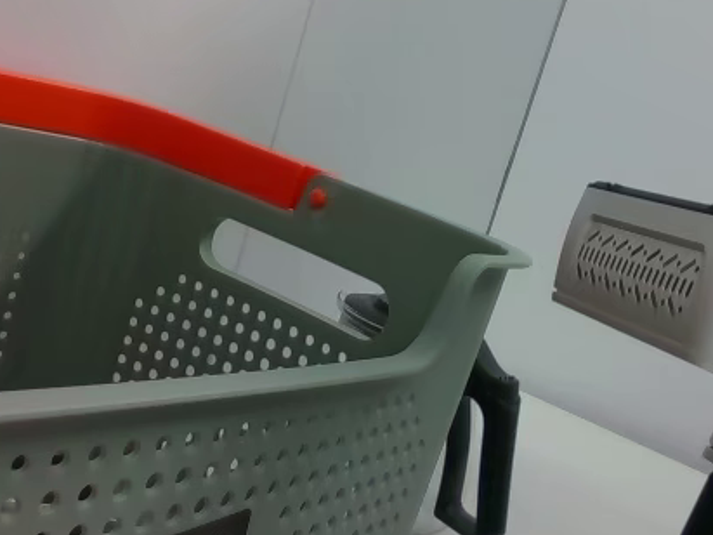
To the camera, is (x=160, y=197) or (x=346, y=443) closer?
(x=346, y=443)

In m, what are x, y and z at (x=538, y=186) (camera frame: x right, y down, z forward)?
(0.166, -0.074, 0.960)

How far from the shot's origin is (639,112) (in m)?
0.91

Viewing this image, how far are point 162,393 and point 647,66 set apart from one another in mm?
748

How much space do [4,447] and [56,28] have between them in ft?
1.08

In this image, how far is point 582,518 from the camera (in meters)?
0.71

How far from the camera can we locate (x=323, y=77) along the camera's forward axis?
689 millimetres

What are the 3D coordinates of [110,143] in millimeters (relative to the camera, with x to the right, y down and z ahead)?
(-121, -61, 523)

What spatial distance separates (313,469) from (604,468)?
0.56 meters

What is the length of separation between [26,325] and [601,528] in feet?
1.31

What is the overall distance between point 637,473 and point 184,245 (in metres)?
0.48

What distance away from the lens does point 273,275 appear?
728 millimetres

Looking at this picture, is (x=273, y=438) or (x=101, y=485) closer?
(x=101, y=485)

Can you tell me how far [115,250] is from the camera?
52.5 cm

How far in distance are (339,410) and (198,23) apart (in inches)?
12.71

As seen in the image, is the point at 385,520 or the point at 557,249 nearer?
the point at 385,520

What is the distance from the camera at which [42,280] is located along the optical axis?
52.1 cm

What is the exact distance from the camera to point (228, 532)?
0.977ft

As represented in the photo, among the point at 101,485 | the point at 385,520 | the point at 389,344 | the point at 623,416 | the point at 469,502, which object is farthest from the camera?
the point at 623,416

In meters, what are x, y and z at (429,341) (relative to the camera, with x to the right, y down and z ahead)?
(0.024, 0.025, 0.353)

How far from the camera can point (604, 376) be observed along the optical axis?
949 millimetres

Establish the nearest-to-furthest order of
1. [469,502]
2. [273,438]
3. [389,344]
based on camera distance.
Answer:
[273,438] → [389,344] → [469,502]

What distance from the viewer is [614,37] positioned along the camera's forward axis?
91.4 centimetres
